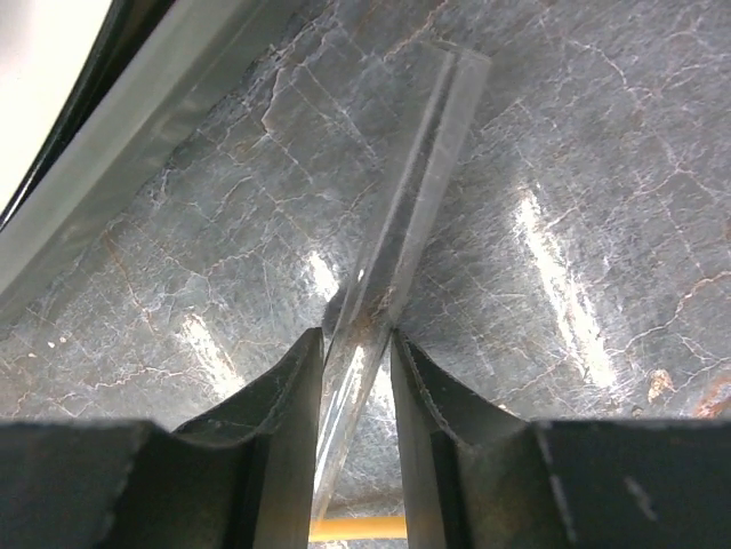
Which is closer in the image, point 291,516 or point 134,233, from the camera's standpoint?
point 291,516

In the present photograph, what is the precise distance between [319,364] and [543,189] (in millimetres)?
81

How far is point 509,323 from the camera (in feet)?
0.47

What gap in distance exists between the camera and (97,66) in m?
0.11

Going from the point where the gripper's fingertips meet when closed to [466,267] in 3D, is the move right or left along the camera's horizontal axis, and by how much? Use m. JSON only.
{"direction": "right", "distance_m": 0.034}

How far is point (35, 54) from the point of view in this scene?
0.11 m

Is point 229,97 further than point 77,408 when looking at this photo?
No

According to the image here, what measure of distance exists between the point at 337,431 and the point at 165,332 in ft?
0.25

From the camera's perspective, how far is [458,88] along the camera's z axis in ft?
0.41

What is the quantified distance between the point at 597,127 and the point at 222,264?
0.12 metres

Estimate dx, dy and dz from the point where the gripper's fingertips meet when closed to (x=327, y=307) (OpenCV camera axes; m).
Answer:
(-0.011, -0.010, 0.006)

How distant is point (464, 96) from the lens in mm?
125

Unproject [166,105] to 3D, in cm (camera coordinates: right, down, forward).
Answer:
(-3.6, -3.1, 8.2)

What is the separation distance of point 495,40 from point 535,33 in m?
0.01

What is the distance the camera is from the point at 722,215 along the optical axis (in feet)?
0.40

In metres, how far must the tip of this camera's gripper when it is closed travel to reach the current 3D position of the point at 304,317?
0.02

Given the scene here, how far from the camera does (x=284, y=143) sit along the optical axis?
0.461ft

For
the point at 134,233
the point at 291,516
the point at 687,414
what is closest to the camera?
the point at 291,516

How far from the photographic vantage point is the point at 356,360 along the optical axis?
0.16 meters

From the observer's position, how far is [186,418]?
18.4 centimetres

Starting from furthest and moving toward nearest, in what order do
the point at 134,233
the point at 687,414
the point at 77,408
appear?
1. the point at 77,408
2. the point at 134,233
3. the point at 687,414

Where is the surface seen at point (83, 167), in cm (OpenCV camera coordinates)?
(-5.4, -2.1, 8.6)

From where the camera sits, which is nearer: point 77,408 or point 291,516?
point 291,516

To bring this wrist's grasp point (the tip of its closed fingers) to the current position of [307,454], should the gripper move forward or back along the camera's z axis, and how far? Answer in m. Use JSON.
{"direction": "back", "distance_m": 0.053}

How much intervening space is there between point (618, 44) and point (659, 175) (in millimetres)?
36

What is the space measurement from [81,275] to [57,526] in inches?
6.70

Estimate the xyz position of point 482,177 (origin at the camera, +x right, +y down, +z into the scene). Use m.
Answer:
(0.035, -0.029, 0.131)
